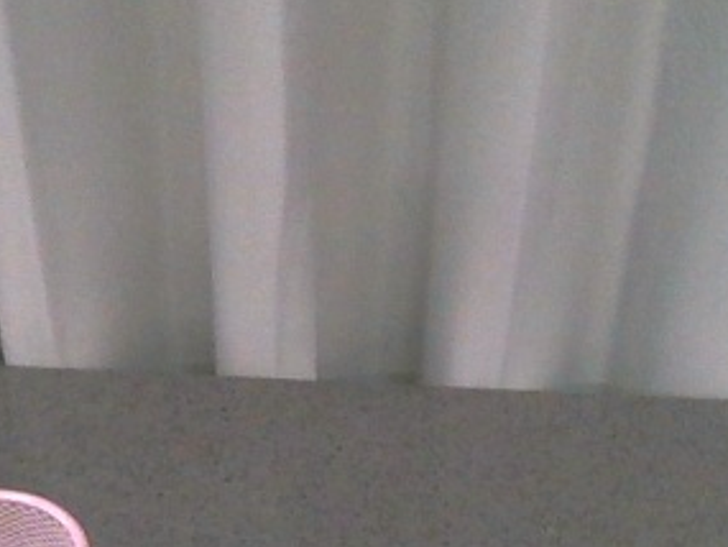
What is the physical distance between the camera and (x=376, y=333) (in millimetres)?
697

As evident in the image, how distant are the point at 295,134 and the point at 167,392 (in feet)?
0.605

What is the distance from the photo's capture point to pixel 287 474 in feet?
1.854

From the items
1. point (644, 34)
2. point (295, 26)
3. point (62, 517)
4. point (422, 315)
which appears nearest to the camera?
point (62, 517)

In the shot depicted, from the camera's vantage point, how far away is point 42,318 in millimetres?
634

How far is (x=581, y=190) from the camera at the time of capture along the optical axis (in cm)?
61.9

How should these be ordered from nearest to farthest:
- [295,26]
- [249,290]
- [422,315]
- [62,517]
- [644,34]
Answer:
[62,517], [295,26], [644,34], [249,290], [422,315]

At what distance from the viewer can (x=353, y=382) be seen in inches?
26.01

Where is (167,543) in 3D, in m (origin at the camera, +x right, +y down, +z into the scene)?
(-0.101, 0.138, 0.508)

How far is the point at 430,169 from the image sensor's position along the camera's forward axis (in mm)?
634

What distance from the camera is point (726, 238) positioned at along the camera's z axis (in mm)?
625

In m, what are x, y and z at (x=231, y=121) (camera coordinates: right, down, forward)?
(-0.076, -0.086, 0.579)

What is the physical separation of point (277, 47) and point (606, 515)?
303 mm

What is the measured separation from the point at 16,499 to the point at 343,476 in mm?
227

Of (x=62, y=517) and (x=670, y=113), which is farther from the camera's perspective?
(x=670, y=113)

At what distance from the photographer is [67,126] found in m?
0.588

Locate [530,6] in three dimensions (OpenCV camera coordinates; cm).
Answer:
(8.5, -13.8, 54.6)

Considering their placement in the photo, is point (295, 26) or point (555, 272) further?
point (555, 272)

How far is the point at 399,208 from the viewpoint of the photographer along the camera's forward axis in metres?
0.653

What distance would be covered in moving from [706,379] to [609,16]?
0.808 feet

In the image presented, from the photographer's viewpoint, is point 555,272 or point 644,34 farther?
point 555,272

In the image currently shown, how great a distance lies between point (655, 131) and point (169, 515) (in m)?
0.357
